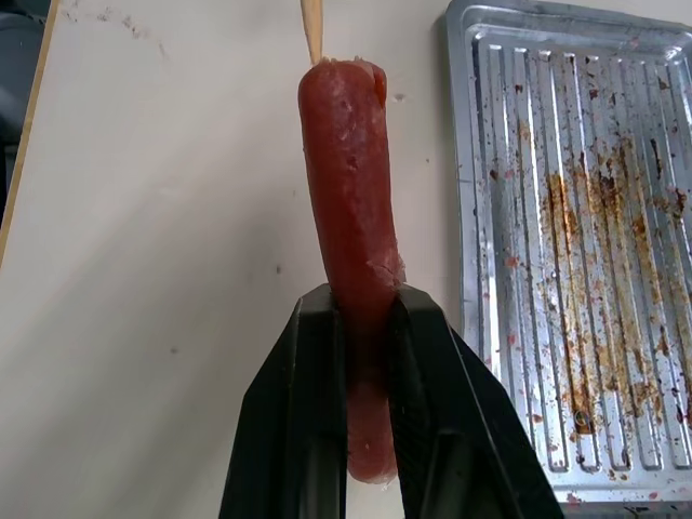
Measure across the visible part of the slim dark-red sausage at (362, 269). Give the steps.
Physical size ≈ 1.4 cm
Edge pixels: (326, 273), (400, 266)
Size in the image = √((400 − 326)² + (273 − 266)²) = 74 px
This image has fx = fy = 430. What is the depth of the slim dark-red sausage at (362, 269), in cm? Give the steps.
Distance = focal length × physical size ÷ size in the image = 430 × 1.4 ÷ 74 = 8.1 cm
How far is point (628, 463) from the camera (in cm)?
16.2
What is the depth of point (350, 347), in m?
0.08
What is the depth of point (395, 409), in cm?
8.0
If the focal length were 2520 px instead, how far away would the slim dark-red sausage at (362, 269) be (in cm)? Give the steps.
Distance = focal length × physical size ÷ size in the image = 2520 × 1.4 ÷ 74 = 47.7 cm
